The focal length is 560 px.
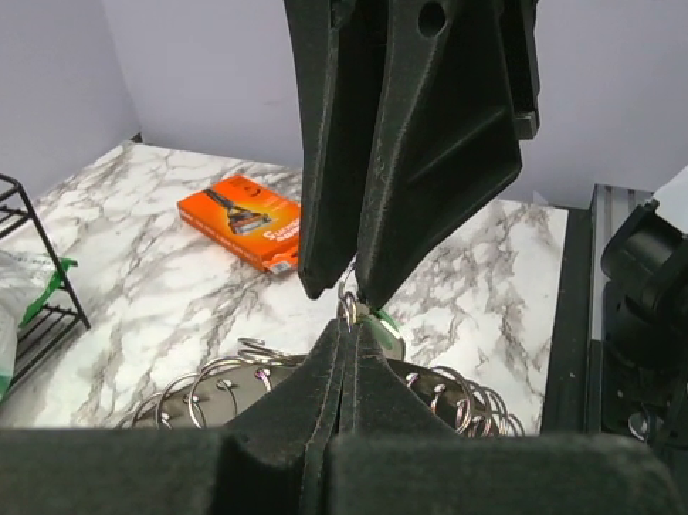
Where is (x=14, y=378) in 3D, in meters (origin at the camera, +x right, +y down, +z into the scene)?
(-0.299, 0.110, 0.518)

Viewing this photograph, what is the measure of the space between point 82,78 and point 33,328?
1.451 feet

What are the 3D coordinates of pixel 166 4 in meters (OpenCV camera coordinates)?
(-0.255, -0.365, 0.817)

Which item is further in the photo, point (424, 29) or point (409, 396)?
point (424, 29)

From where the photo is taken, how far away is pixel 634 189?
0.727m

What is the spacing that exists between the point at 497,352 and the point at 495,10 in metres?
0.410

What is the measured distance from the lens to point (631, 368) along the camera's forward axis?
1.577 feet

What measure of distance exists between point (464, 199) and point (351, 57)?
0.058m

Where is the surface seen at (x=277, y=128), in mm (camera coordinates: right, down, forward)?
(-102, -199, 869)

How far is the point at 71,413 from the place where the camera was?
0.496 m

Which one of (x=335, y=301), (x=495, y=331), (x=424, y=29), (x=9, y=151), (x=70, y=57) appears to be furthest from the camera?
(x=70, y=57)

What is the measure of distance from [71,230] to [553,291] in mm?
597

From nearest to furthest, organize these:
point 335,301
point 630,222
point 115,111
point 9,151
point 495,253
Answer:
point 630,222
point 335,301
point 495,253
point 9,151
point 115,111

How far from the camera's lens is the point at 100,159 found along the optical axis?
2.923 feet

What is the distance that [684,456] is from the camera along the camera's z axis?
1.379ft

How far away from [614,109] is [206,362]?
564 mm

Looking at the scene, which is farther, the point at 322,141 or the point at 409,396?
the point at 322,141

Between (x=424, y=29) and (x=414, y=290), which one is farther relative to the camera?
(x=414, y=290)

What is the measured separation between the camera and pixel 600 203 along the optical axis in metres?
0.712

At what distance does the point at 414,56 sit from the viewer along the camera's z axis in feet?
0.495

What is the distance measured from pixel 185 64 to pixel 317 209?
0.792 metres

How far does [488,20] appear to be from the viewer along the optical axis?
0.522 feet

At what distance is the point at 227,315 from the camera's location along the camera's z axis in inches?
23.08
